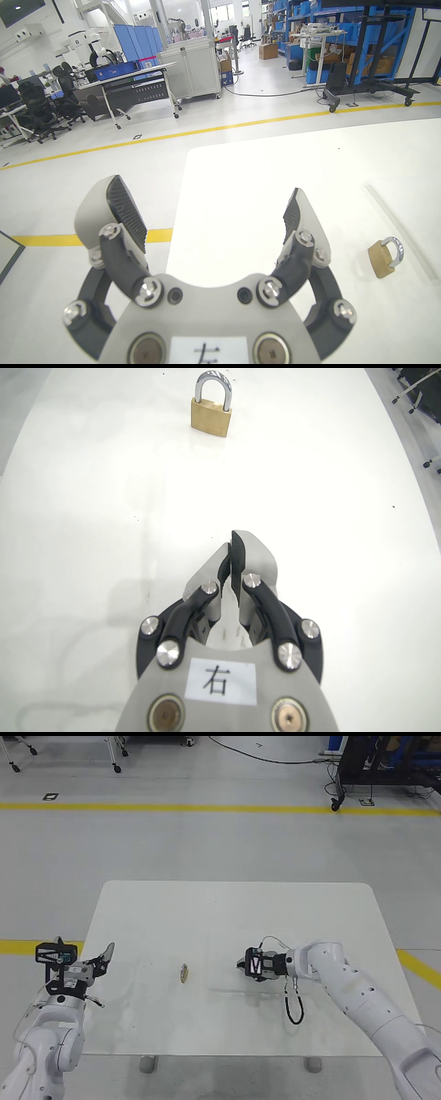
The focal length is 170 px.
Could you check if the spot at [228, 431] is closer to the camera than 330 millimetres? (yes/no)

yes

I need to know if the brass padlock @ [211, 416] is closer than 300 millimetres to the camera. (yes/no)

yes

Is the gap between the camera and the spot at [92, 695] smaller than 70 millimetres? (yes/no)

no

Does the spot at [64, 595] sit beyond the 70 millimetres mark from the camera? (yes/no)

yes

